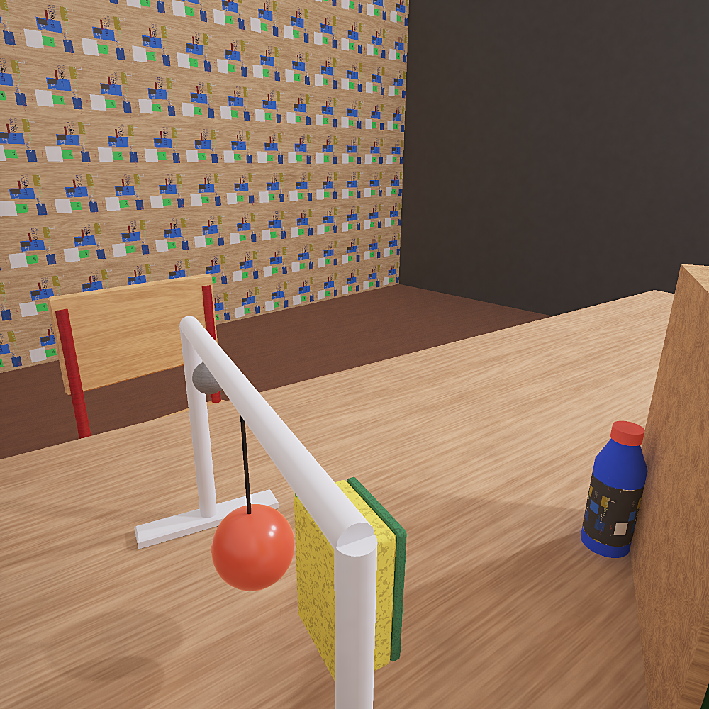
What distance separates the ball @ (252, 547) from the camera? [meters] A rough figure will do.
Answer:
0.40 meters.
Please report the distance between the lens and the spot at pixel (30, 580). [meters] A rough figure will do.
Answer:
0.53 meters.
What depth does the camera see the bottle @ (615, 492) at? [meters] A rough figure will do.
Answer:
0.54 meters.
Of the spot at pixel (269, 268) and the spot at pixel (327, 522), which one is farther from the camera?
Answer:
The spot at pixel (269, 268).
From the camera's viewpoint, is the spot at pixel (626, 535) closer in than the spot at pixel (459, 240)? (Y/N)
Answer:
Y.
What depth does the camera see the spot at pixel (667, 242) at? [meters] A rough figure will do.
Answer:
3.55 meters.
please estimate depth for the spot at pixel (322, 648)
[meters] A rough figure will do.
Answer:
0.29 meters.
